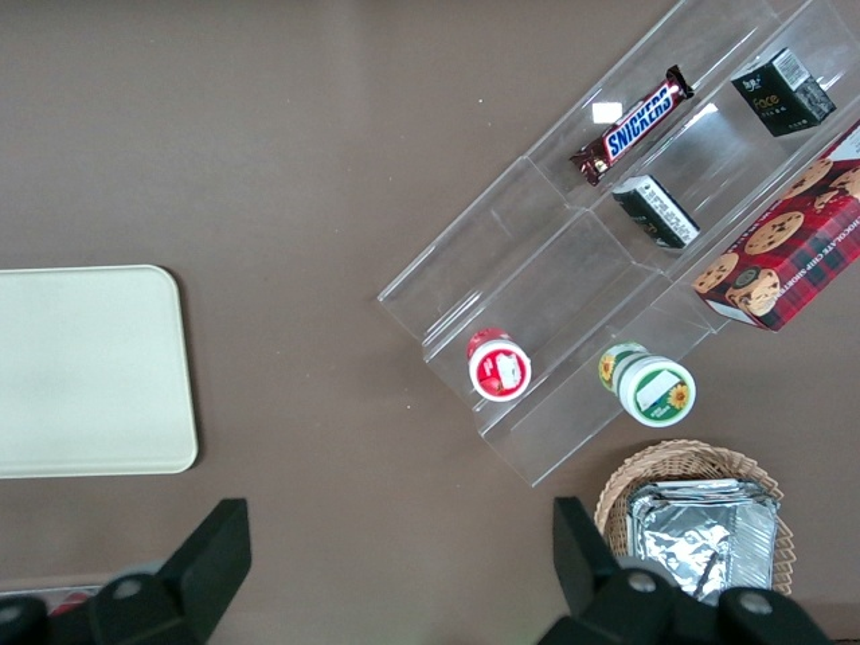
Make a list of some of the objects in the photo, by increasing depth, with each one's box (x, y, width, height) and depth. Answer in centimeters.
1. white green-lidded container: [601, 343, 95, 84], 38.1 cm
2. red white yogurt cup: [466, 328, 66, 74], 42.0 cm
3. chocolate bar: [613, 175, 87, 74], 45.7 cm
4. chocolate bar: [570, 66, 123, 119], 50.1 cm
5. clear plastic organizer: [379, 0, 481, 484], 60.1 cm
6. round wicker basket: [595, 441, 201, 154], 62.6 cm

